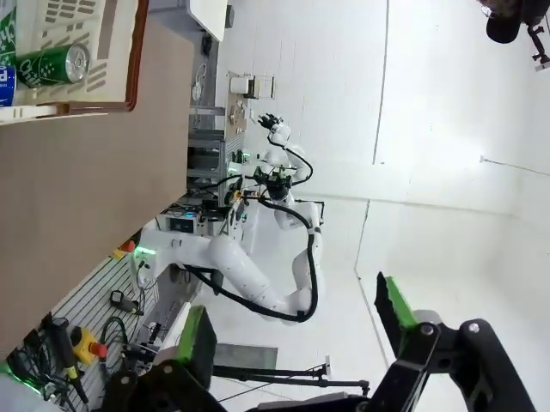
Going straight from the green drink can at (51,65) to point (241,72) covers four hundred twenty-seven centimetres.
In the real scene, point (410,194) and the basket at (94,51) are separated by four hundred forty-seven centimetres, point to point.
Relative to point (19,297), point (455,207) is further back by three hundred eighty centimetres.
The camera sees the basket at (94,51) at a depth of thirty-two centimetres.
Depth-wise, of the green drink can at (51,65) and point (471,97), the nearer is the green drink can at (51,65).
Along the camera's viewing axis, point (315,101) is four hundred three centimetres out.
